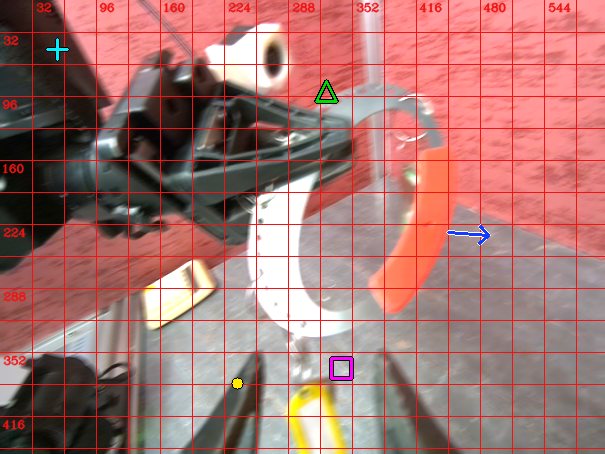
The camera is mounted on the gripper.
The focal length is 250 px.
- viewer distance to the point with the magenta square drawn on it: 0.366 meters
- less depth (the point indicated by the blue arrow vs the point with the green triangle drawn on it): The point indicated by the blue arrow
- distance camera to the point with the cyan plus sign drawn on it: 0.145 meters
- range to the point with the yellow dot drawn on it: 0.077 meters
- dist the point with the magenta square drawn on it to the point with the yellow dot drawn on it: 0.332 meters
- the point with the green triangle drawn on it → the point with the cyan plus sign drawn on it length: 0.582 meters
